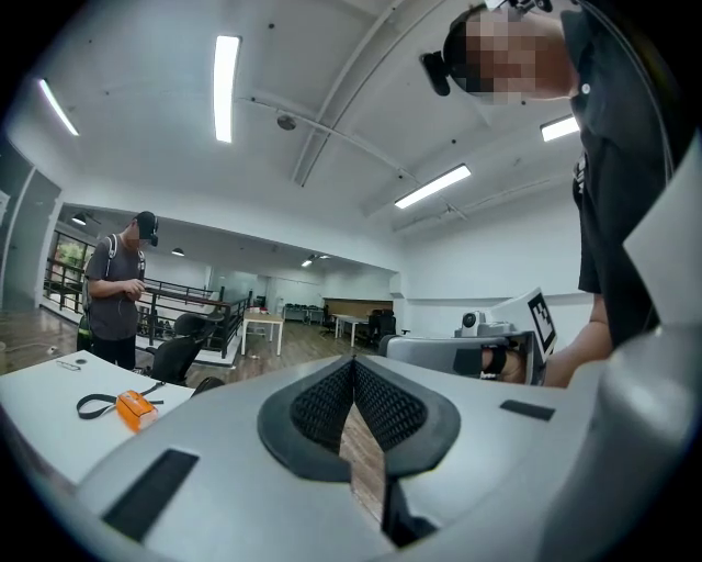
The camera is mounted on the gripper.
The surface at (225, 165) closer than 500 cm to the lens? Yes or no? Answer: Yes
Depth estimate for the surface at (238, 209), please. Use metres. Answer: 2.378 m
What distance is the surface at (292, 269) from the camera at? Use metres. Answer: 6.106 m
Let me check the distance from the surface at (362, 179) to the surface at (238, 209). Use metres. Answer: 2.272 m
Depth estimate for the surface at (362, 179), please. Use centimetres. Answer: 279.7 cm
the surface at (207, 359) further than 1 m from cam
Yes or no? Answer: Yes
